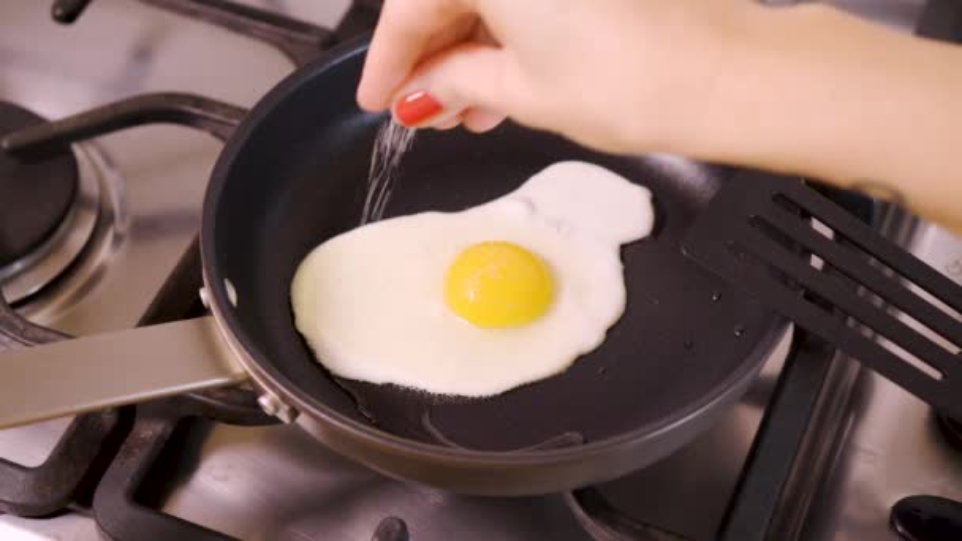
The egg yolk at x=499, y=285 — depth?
54.0 centimetres.
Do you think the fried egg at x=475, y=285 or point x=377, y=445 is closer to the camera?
Point x=377, y=445.
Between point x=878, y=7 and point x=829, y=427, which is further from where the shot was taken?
Point x=878, y=7.
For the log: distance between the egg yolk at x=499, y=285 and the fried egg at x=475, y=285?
1.0 centimetres.
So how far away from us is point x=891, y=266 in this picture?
51.7 centimetres.
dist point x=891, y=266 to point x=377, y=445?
18.0 centimetres.
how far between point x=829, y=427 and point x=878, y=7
21.6 centimetres.
